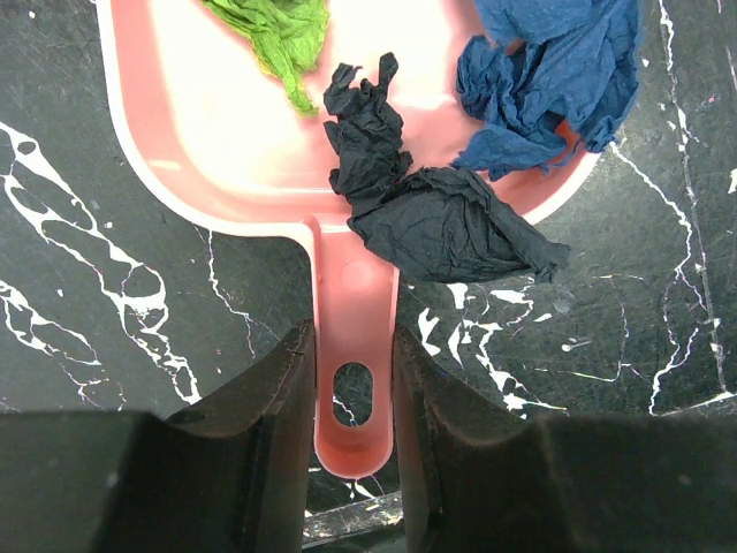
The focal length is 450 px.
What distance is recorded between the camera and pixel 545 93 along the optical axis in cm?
11.7

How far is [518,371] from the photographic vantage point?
0.184m

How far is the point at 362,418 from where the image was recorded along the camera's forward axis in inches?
7.76

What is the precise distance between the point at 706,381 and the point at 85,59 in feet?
0.854

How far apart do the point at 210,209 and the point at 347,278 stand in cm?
4.6

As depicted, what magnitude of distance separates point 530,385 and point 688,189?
9.2 cm

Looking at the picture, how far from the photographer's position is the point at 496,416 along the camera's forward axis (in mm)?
76

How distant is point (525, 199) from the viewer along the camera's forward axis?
133 millimetres

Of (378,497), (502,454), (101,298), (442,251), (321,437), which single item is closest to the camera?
(502,454)

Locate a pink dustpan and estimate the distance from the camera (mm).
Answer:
[219,127], 151 mm

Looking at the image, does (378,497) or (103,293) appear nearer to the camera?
(103,293)

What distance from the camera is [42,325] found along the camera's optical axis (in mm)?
188

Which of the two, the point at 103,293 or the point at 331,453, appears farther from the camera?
the point at 103,293

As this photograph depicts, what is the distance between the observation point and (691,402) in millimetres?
184

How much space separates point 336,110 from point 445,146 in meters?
0.040

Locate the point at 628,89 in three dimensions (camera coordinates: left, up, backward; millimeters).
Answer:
(-67, 48, -111)

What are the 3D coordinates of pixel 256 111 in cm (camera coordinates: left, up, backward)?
(3.4, 5.6, -14.9)

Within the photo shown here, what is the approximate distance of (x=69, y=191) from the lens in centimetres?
16.6
